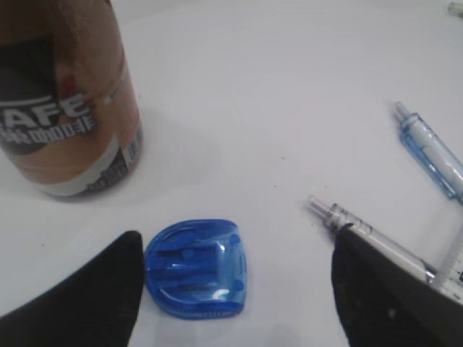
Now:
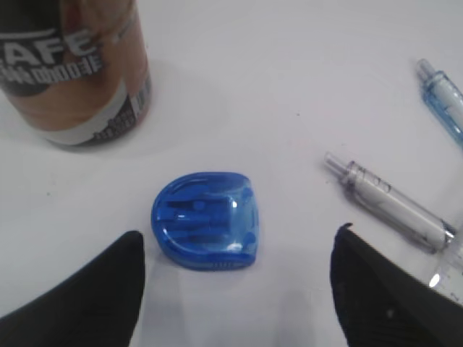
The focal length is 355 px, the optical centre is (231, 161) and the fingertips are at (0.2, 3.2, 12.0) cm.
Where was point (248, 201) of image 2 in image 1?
[236, 247]
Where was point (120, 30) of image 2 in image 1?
[112, 91]
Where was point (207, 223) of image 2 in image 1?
[197, 271]
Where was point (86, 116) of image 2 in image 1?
[80, 169]
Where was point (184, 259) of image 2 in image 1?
[175, 309]
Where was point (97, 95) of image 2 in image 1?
[90, 150]
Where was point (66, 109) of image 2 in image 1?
[61, 164]
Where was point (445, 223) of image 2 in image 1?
[426, 263]
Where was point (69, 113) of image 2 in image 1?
[64, 168]
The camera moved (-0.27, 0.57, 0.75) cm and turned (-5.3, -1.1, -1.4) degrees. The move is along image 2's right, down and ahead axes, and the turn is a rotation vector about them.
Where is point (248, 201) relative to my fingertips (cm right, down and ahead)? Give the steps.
Same point in image 1: (236, 247)
Lens distortion: small
Corrected for the turn = (236, 247) rotated by (5.3, 1.1, 1.4) degrees = (241, 213)
Disparity in y = 213 - 201 = 12 px
Pixels from centre = 213 - 161 = 52 px
Depth = (focal length × move down - pixels from centre × move ahead) / disparity = (355 × 0.57 - 52 × 0.75) / 12 = (202.35 - 39) / 12 = 163.35 / 12 = 13.6 cm
Right of the camera = (x - centre x) × depth / focal length = (248 - 231) × 13.6 / 355 = 0.7 cm
Down from the camera = (y - centre y) × depth / focal length = (201 - 161) × 13.6 / 355 = 1.5 cm
Offset = (right, down, depth) - fingertips = (0.7, 1.5, 13.6) - (0.2, 3.2, 12.0) = (0.5, -1.7, 1.6) cm
Between the fingers? no
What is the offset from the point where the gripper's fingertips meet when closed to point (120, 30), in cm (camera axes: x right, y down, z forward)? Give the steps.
Same point in image 1: (112, 91)
Lens distortion: small
Corrected for the turn = (112, 91) rotated by (5.3, 1.1, 1.4) degrees = (119, 54)
Disparity in y = 54 - 30 = 24 px
Pixels from centre = 54 - 161 = -107 px
Depth = (focal length × move down - pixels from centre × move ahead) / disparity = (355 × 0.57 - (-107) × 0.75) / 24 = (202.35 - (-80.25)) / 24 = 282.6 / 24 = 11.8 cm
Right of the camera = (x - centre x) × depth / focal length = (120 - 231) × 11.8 / 355 = -3.7 cm
Down from the camera = (y - centre y) × depth / focal length = (30 - 161) × 11.8 / 355 = -4.4 cm
Offset = (right, down, depth) - fingertips = (-3.7, -4.4, 11.8) - (0.2, 3.2, 12.0) = (-3.9, -7.6, -0.2) cm
Between the fingers? no
